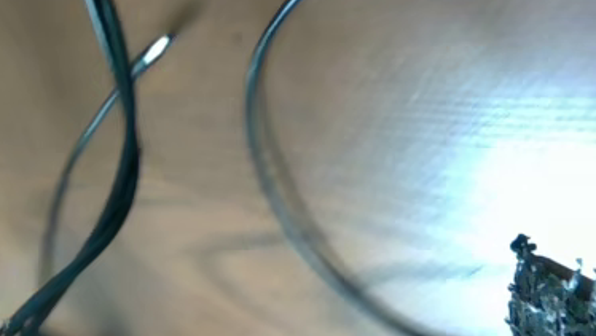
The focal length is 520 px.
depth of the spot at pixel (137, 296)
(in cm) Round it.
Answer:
about 39 cm
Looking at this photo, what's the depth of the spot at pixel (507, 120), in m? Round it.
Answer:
about 0.19 m
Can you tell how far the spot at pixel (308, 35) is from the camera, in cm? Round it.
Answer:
about 22 cm
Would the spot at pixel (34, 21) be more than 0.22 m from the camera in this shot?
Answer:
yes
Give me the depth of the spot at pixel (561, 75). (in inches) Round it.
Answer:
about 7 in
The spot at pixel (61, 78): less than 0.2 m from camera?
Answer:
no
